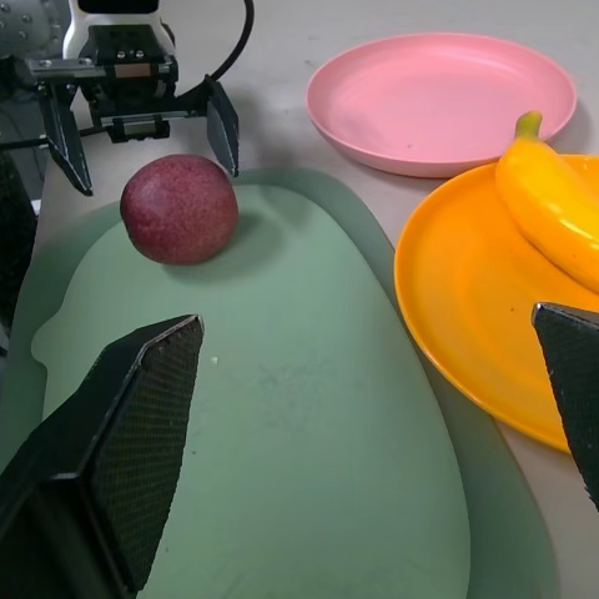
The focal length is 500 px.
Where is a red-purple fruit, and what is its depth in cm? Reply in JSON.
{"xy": [180, 212], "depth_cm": 25.5}
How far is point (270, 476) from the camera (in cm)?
20.5
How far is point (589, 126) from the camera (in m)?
0.352
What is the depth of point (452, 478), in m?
0.195
